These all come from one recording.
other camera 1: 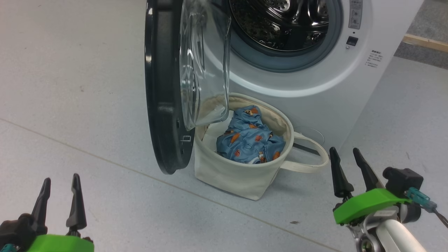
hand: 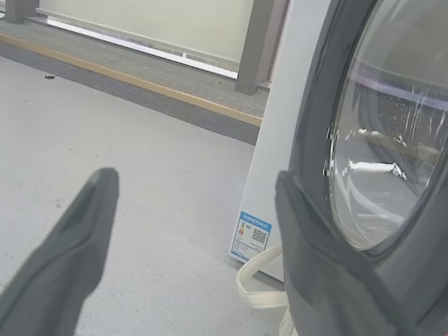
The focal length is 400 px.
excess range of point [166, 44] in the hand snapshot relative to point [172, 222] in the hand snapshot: 0.7 meters
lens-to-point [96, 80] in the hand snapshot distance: 1.5 meters
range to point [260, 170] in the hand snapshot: 0.7 meters
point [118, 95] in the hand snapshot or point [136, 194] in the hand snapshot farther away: point [118, 95] in the hand snapshot
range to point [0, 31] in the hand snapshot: 1.6 meters
